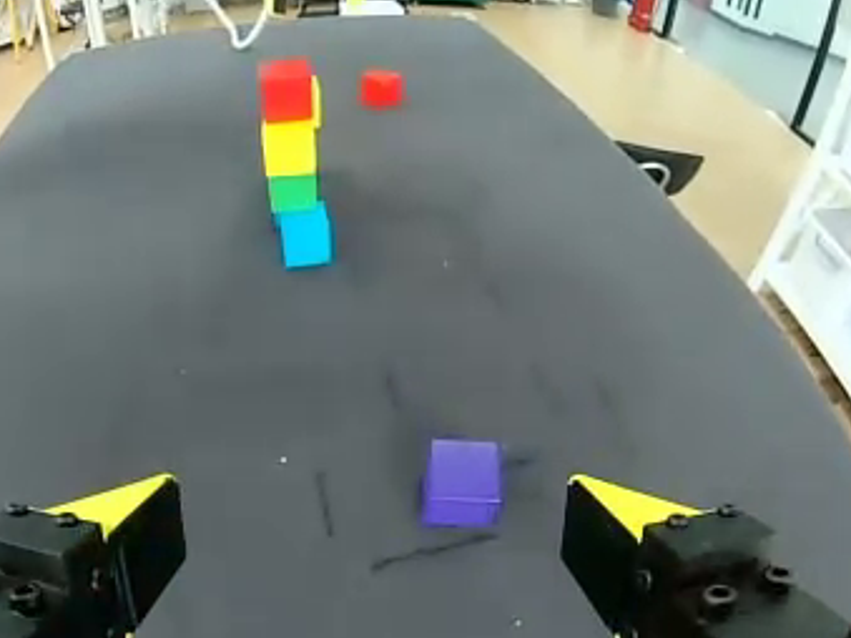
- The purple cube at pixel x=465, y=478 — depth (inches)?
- Maybe 8.2 in.
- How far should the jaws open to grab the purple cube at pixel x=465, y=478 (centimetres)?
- Maybe 3.3 cm.
